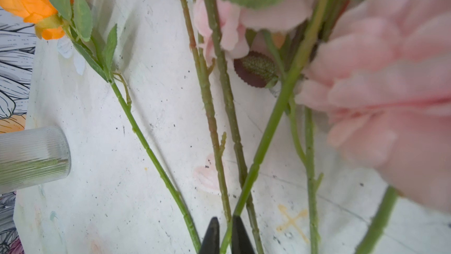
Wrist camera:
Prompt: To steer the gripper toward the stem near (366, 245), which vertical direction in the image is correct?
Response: down

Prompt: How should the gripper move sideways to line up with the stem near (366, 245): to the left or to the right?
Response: right

